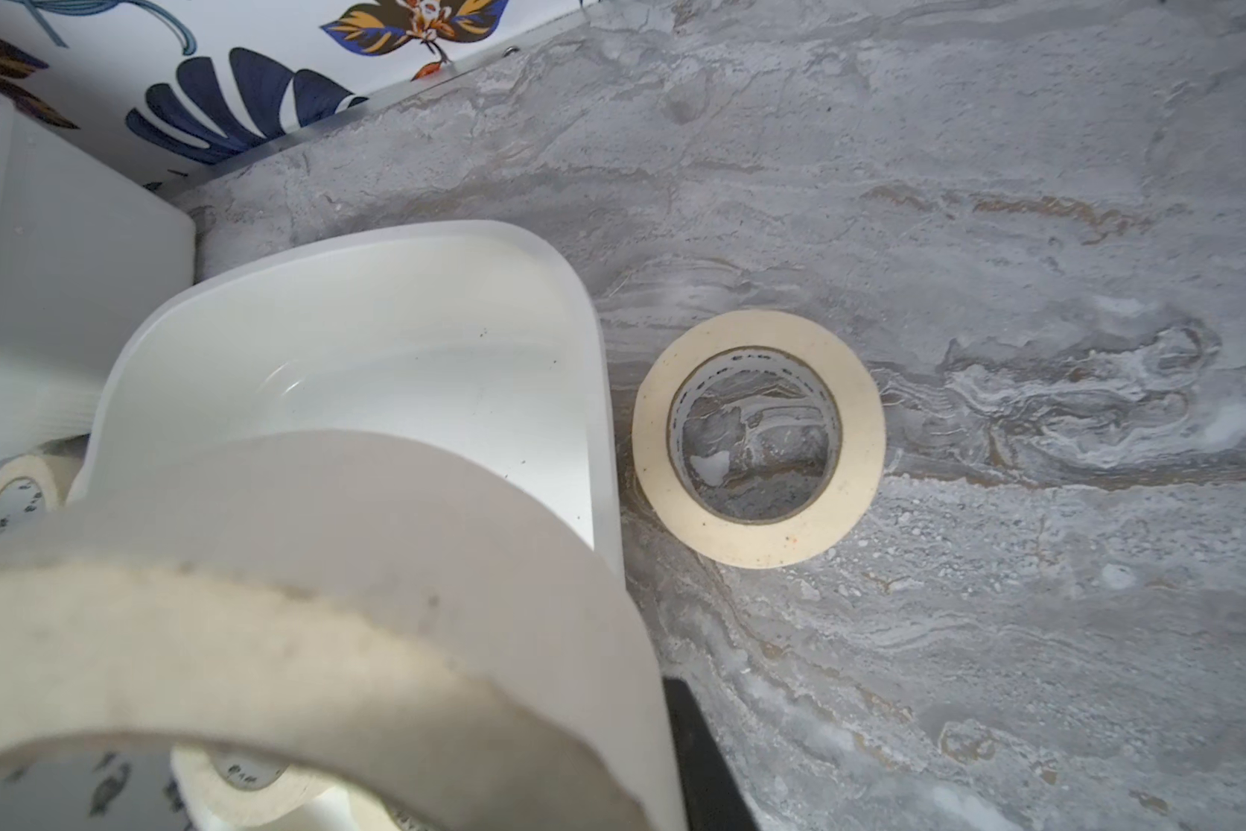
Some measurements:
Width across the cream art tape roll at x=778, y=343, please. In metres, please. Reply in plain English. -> Something like 0.115 m.
